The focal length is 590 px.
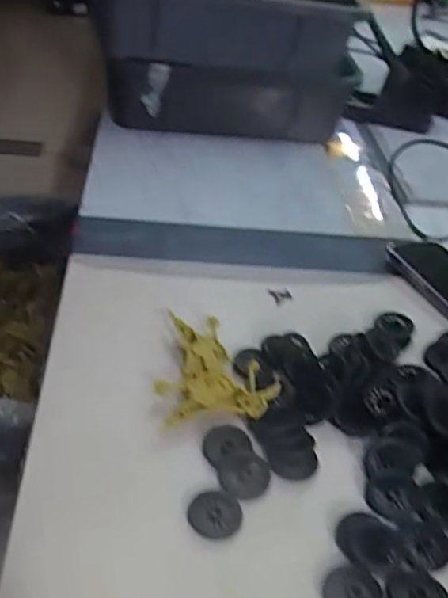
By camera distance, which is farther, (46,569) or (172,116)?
(172,116)

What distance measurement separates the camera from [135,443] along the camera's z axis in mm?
438

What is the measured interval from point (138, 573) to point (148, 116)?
62.4cm

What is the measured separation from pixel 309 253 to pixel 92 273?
242 millimetres

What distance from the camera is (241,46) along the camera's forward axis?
75.8 cm

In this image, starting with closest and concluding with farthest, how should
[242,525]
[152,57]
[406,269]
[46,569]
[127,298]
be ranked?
[46,569], [242,525], [127,298], [406,269], [152,57]

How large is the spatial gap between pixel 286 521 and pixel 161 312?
9.04 inches

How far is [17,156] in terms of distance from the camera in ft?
7.565

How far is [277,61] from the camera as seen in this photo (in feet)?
2.567

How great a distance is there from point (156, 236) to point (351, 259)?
219 millimetres

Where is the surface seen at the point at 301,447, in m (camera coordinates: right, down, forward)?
(0.057, 0.112, 0.442)

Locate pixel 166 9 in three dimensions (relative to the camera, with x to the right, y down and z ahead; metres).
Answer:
(-0.069, -0.339, 0.705)

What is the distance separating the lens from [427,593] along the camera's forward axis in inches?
15.02

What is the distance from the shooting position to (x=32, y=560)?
0.359m

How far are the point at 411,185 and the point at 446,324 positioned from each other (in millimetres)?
272

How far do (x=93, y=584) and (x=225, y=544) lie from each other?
0.303 ft

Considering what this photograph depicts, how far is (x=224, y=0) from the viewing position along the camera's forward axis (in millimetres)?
719

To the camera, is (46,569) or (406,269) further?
(406,269)

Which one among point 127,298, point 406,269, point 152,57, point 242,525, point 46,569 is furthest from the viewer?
point 152,57

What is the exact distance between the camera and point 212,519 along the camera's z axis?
1.315 ft

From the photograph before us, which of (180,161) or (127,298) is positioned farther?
(180,161)

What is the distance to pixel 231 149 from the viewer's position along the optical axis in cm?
84.5

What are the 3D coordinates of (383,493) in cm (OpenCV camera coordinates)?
(11.6, 14.4, 43.6)
